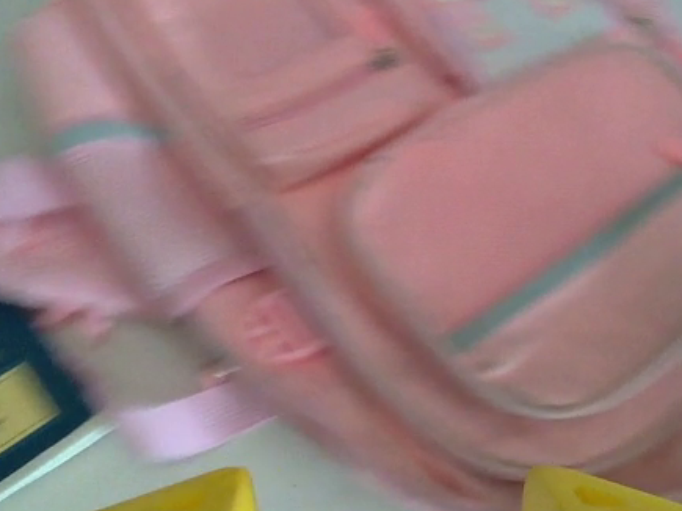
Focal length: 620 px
Is the blurred backpack seen at (504, 209) at less than 100 millimeters from the camera? (yes/no) no
Distance of the point at (562, 409) from the lens? Answer in millimetres. 241 millimeters
Along the viewing direction, how far away is the point at (621, 231)? Answer in millimetres. 298 millimeters
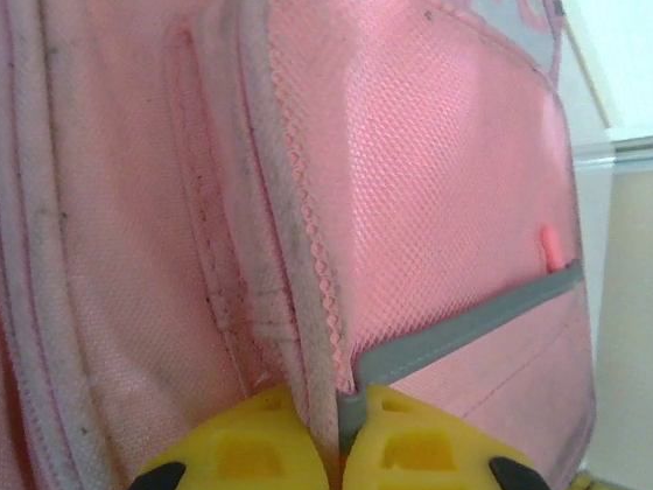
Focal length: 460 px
Is the point at (651, 188) at less than 1000 millimeters from the camera? (yes/no) yes
Distance of the point at (651, 196) from the lens? Answer in millimetres. 699 millimeters
Along the viewing direction, how far away is the point at (320, 382)? Answer in millimetres. 79 millimeters
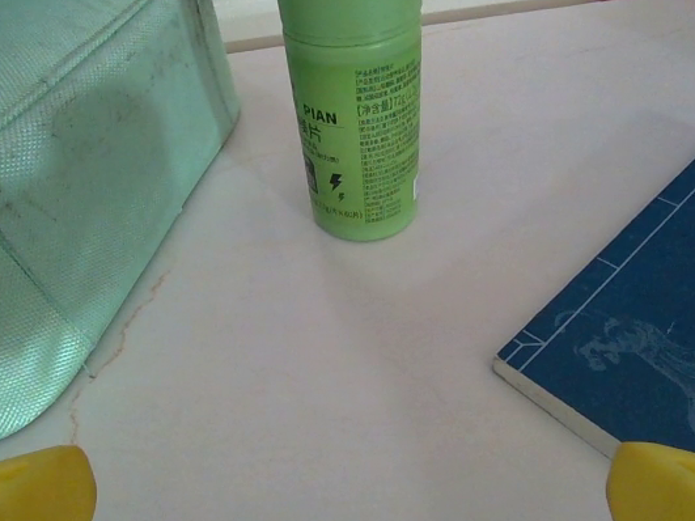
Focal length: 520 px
Is the mint-green lidded box seen at (38, 190) at less than 400 millimeters from the camera? (yes/no) yes
Distance of the point at (178, 371) from the lens? Answer in millimetres. 194 millimeters
Along the viewing direction, how far away is the green bottle seen at (360, 110)? Answer in millimetres. 186 millimeters
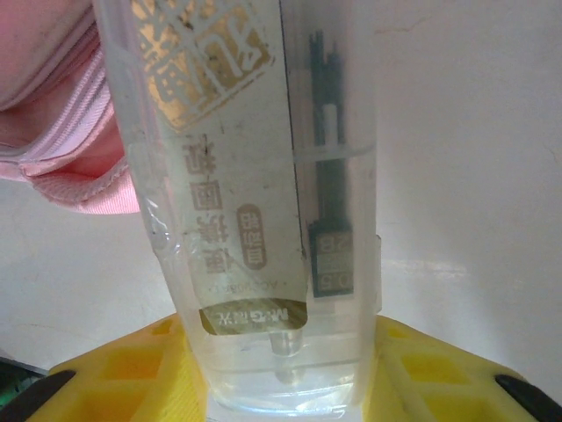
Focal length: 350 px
Is the point at (489, 185) at less than 400 millimeters from the camera? (yes/no) yes
Distance of the backpack seen at (53, 105) from the lens? Answer in millimetres. 156 millimeters
Along the viewing direction, how far away is the point at (89, 105)? Answer in millimetres. 136 millimeters
